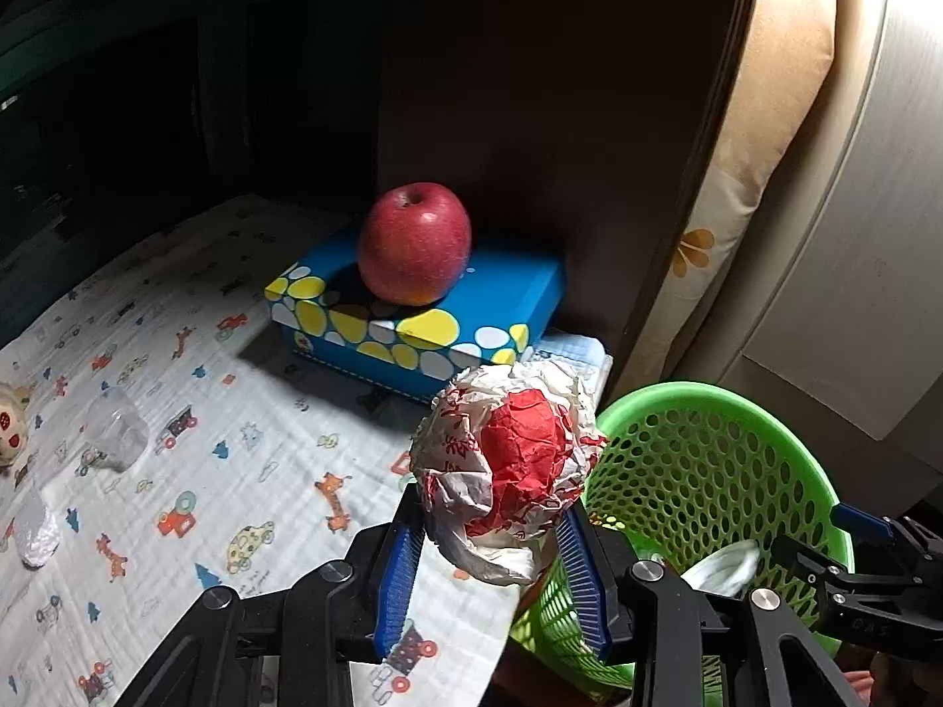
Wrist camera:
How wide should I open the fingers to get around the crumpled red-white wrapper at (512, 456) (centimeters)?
4.8 cm
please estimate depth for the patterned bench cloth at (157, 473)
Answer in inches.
10.7 in
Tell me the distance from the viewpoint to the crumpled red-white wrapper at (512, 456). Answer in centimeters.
10.0 cm
